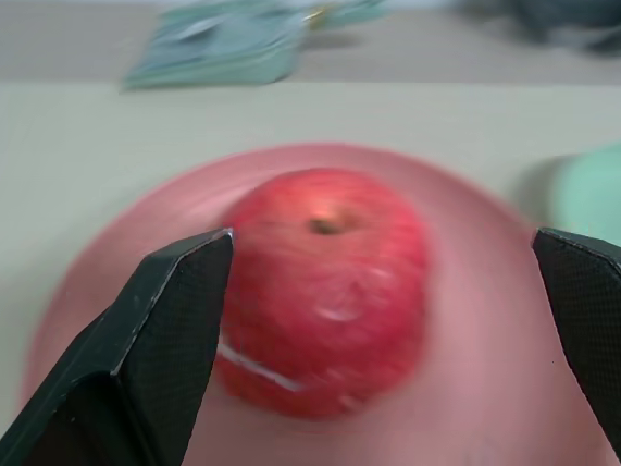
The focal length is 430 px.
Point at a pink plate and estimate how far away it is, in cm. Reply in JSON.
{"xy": [118, 248], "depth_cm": 18.0}
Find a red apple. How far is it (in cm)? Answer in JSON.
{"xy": [322, 286], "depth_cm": 11.3}
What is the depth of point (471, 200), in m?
0.208
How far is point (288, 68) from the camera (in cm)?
34.4
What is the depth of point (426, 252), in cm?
13.9
